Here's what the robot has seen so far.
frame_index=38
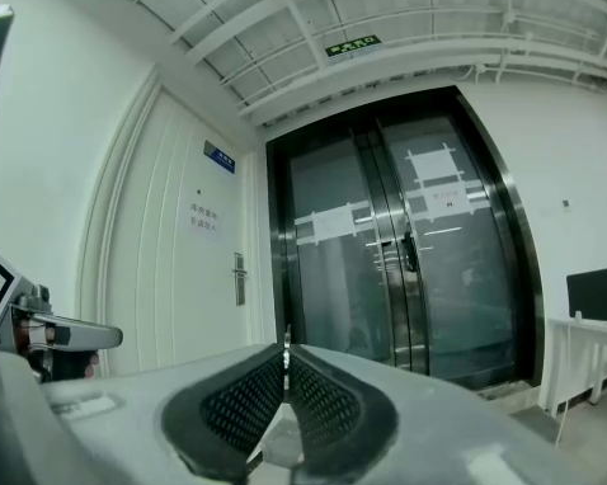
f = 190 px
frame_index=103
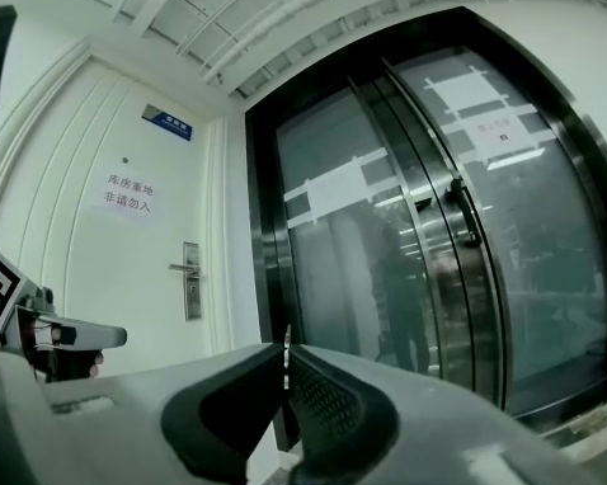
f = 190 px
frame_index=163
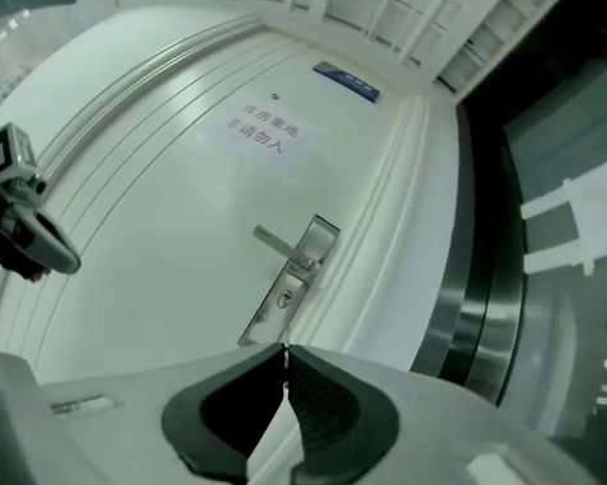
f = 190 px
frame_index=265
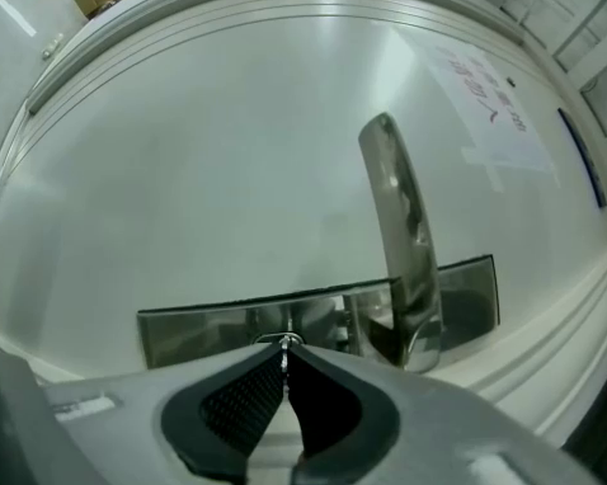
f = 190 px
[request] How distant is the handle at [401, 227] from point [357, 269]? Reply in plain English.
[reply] They're about 0.06 meters apart.
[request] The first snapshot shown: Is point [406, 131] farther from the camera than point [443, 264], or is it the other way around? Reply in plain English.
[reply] Farther: point [406, 131]
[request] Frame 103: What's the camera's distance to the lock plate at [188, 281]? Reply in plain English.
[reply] That's 0.68 meters.
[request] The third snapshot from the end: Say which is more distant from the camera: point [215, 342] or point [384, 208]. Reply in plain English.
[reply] It would be point [384, 208].
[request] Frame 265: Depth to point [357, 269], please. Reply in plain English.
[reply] Approximately 0.14 meters.
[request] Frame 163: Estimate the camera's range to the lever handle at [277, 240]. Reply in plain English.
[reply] Roughly 0.35 meters.
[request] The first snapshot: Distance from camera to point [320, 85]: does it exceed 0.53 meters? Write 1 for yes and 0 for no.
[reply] 1
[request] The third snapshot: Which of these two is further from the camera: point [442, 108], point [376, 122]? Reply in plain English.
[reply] Point [442, 108] is further.
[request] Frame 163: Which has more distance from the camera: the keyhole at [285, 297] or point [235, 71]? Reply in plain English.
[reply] Farther: point [235, 71]
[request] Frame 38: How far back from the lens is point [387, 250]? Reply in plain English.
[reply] I'd estimate 1.23 meters.
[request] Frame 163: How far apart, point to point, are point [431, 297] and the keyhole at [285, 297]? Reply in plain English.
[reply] They're about 0.37 meters apart.
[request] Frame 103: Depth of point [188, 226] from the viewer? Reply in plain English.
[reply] Around 0.75 meters.
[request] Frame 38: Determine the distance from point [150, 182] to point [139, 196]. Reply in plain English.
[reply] About 0.09 meters.
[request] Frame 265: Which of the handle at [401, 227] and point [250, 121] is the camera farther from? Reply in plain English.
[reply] Farther: point [250, 121]
